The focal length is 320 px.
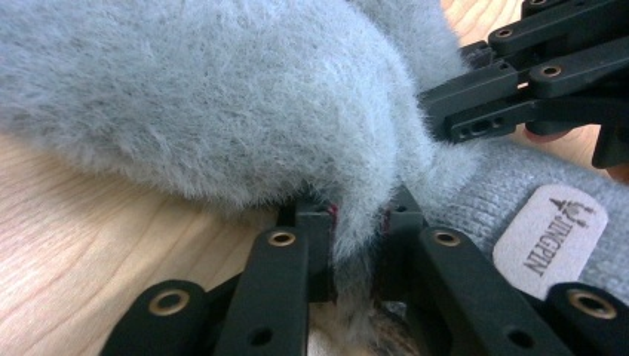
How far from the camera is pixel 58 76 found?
0.078m

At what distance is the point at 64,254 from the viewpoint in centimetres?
9.0

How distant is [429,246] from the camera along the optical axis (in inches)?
2.59

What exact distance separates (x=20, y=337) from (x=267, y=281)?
2.73 inches

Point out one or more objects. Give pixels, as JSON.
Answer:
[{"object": "beige label", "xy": [551, 239]}]

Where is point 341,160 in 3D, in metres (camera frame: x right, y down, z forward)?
(0.007, -0.004, 0.080)

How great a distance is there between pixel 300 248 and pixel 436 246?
0.028 m

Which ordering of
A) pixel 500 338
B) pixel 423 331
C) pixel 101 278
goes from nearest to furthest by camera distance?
pixel 500 338 < pixel 423 331 < pixel 101 278

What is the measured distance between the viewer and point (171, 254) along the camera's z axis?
9.5 centimetres

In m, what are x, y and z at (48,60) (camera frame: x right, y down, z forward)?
(-0.065, -0.029, 0.079)

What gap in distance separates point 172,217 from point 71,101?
4.0cm

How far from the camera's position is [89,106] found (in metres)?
0.080

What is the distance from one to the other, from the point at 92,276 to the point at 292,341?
74mm

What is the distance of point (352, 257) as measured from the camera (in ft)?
0.272

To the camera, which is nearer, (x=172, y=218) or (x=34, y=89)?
(x=34, y=89)

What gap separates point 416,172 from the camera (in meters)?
0.099

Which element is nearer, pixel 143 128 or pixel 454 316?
pixel 454 316

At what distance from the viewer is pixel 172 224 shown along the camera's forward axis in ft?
0.332
